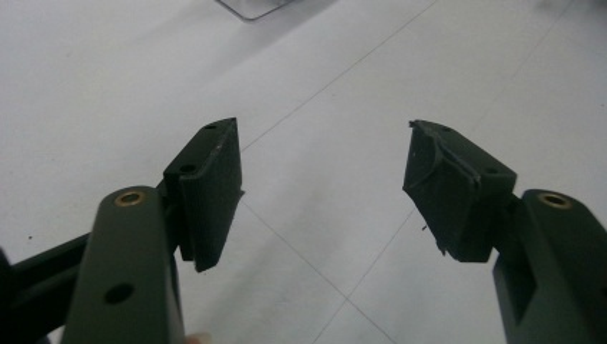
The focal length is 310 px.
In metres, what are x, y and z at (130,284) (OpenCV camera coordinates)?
(-0.030, 0.020, 0.054)

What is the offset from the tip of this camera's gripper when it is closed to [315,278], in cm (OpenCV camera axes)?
(0.1, 5.5, 3.8)

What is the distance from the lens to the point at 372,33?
245 mm

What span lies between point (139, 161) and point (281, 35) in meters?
0.137

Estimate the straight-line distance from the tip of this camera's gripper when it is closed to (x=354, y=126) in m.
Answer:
0.094

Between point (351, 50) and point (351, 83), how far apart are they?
0.113 feet

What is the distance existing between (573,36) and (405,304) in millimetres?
296

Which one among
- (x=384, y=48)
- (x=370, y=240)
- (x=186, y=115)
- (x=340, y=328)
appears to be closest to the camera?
(x=340, y=328)

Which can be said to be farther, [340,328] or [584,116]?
[584,116]

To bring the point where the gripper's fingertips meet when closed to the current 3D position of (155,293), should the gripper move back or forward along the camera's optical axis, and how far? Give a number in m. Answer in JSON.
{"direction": "back", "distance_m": 0.055}

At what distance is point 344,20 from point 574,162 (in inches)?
7.48

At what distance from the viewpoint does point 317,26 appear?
0.242 m

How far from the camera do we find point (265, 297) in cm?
13.9

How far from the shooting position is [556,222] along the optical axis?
0.217 ft

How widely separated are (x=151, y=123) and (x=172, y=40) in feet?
0.244

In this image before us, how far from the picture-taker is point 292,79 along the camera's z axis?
21.1 centimetres

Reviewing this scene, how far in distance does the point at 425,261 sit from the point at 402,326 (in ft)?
0.109

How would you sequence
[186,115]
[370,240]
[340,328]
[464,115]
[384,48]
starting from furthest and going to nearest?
[384,48], [464,115], [186,115], [370,240], [340,328]

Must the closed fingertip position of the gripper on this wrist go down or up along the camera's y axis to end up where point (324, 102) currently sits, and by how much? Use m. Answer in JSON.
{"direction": "up", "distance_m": 0.041}

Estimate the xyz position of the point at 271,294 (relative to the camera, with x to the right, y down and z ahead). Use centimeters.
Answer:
(-1.5, 5.5, 14.0)

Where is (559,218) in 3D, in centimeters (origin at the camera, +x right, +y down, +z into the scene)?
(5.6, 1.0, 6.8)

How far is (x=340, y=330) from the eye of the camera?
135 mm

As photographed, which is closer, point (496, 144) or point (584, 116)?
point (496, 144)

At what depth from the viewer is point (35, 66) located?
0.631 feet

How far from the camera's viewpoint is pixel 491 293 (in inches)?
5.88

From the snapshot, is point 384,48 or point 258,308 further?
point 384,48

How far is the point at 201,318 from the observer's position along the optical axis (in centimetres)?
13.2
